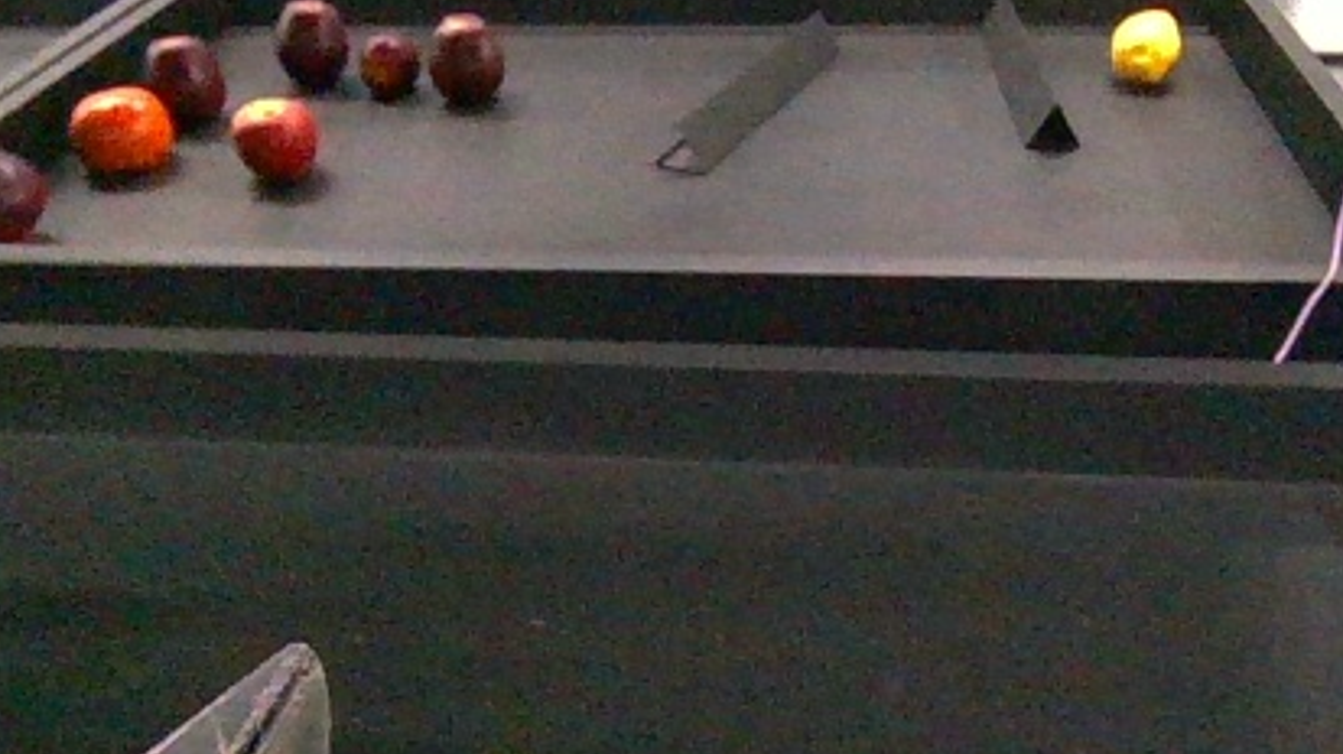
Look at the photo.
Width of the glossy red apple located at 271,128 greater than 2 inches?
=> yes
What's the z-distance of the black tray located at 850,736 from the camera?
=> Around 24.5 inches.
